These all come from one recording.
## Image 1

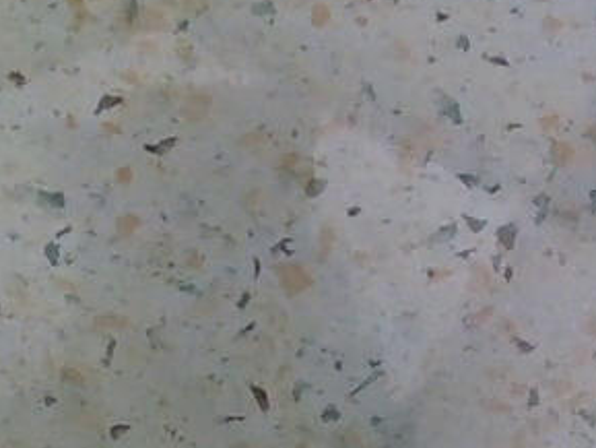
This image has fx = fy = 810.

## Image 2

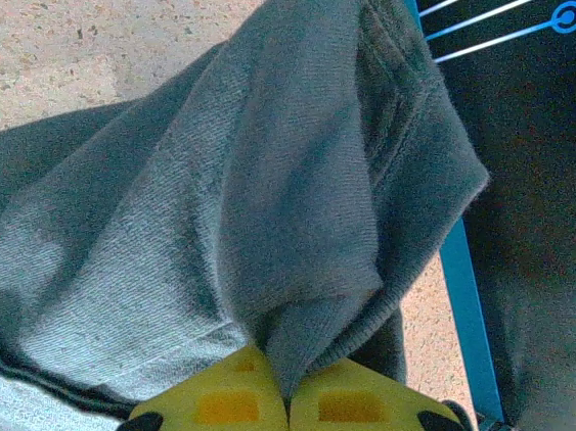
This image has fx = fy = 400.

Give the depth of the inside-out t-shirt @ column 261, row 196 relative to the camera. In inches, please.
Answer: 3.3
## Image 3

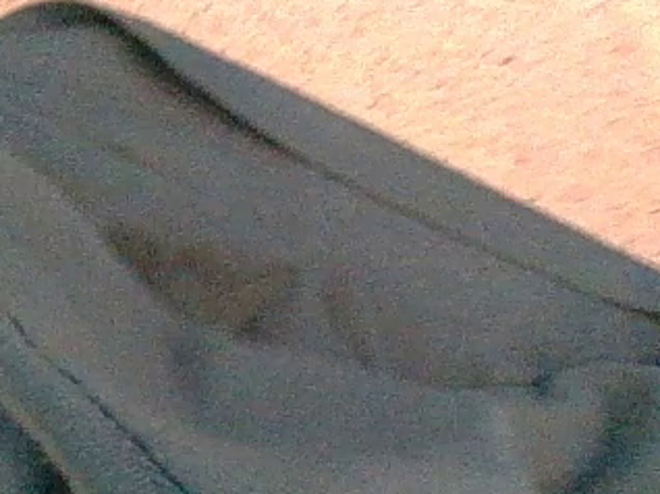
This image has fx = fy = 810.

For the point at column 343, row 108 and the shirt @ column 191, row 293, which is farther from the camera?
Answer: point at column 343, row 108
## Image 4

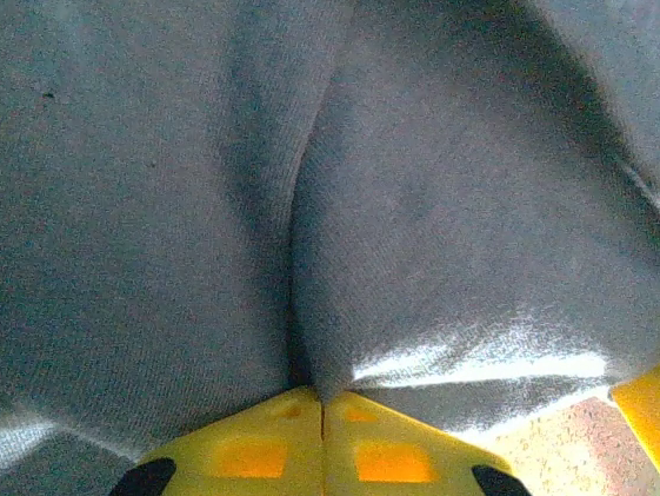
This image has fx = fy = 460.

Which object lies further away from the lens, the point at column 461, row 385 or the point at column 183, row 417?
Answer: point at column 461, row 385
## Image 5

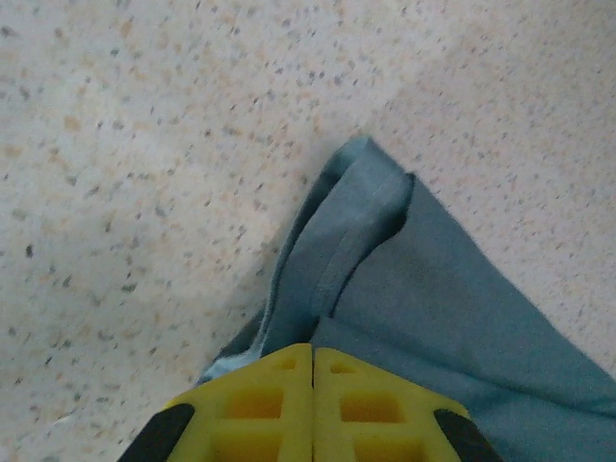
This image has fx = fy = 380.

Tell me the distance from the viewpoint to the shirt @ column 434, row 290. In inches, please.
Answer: 6.9
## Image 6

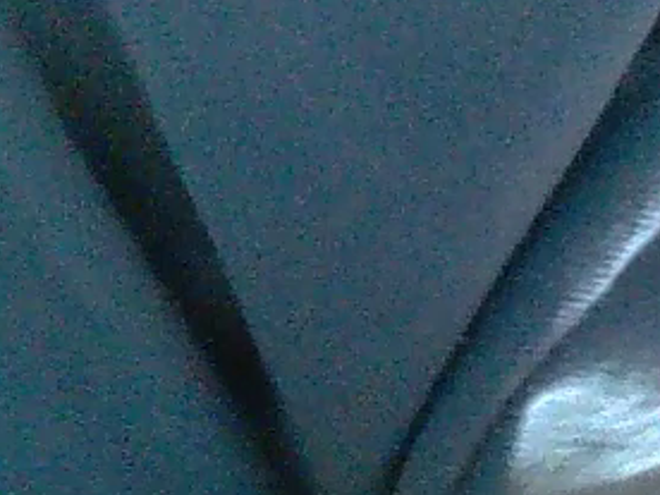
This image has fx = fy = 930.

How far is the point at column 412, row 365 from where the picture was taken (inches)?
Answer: 3.2
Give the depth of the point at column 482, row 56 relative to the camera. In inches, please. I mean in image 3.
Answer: 14.2
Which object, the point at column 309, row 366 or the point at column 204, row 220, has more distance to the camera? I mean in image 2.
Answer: point at column 204, row 220
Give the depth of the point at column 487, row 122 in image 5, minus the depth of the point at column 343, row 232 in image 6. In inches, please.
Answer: 4.7
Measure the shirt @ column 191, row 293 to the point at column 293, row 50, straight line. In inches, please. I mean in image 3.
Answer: 4.4
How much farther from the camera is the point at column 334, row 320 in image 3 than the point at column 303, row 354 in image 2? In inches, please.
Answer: 8.5
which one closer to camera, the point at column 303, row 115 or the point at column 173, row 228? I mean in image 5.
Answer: point at column 173, row 228
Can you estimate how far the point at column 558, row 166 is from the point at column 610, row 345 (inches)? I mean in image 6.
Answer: 0.7
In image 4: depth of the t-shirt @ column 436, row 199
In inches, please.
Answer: 4.0
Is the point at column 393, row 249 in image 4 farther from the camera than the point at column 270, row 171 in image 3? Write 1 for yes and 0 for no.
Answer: 0
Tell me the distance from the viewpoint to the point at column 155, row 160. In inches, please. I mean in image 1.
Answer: 3.4
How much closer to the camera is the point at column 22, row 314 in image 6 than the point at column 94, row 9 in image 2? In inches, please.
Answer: 3.0
